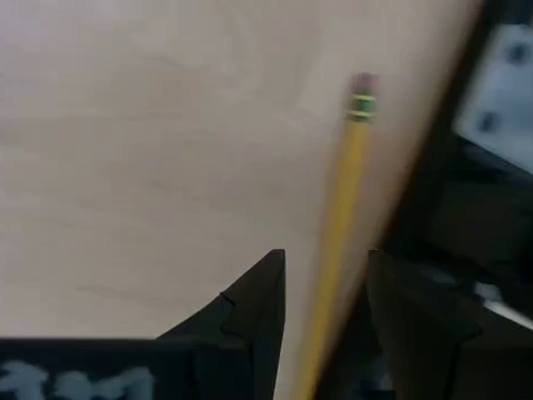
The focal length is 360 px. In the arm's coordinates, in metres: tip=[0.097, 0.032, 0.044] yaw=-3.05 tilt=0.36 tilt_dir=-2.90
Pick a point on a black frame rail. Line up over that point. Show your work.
Black frame rail: at (489, 222)
Going straight down, the gripper lands at: (269, 207)
Gap right in the picture: about 0.084 m
Gap up in the picture: about -0.004 m
Picture right, in the arm's axes = (cos(yaw), sin(yaw)) = (cos(-3.05), sin(-3.05)) = (-0.996, -0.091)
Picture up, in the arm's axes = (-sin(yaw), cos(yaw)) = (0.091, -0.996)
Move = gap right * picture right + gap up * picture up = 0.084 * (-0.996, -0.091) + (-0.004) * (0.091, -0.996) = (-0.084, -0.004) m
New position = tip + move = (0.097, 0.032) + (-0.084, -0.004) = (0.013, 0.028) m
Length of the move = sqrt((-0.084)^2 + (-0.004)^2) = 0.084 m
Lined up to begin with (within 0.02 m)? 0.084 >= 0.02, so no
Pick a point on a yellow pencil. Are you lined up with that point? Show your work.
Yellow pencil: at (342, 200)
Going straight down, the gripper lands at: (269, 207)
Gap right in the picture: about 0.036 m
Gap up in the picture: about 0.000 m
Picture right, in the arm's axes = (cos(yaw), sin(yaw)) = (cos(-3.05), sin(-3.05)) = (-0.996, -0.091)
Picture up, in the arm's axes = (-sin(yaw), cos(yaw)) = (0.091, -0.996)
Move = gap right * picture right + gap up * picture up = 0.036 * (-0.996, -0.091) + 0.000 * (0.091, -0.996) = (-0.036, -0.003) m
New position = tip + move = (0.097, 0.032) + (-0.036, -0.003) = (0.061, 0.029) m
Length of the move = sqrt((-0.036)^2 + (-0.003)^2) = 0.036 m
Lined up (within 0.02 m)? 0.036 >= 0.02, so no
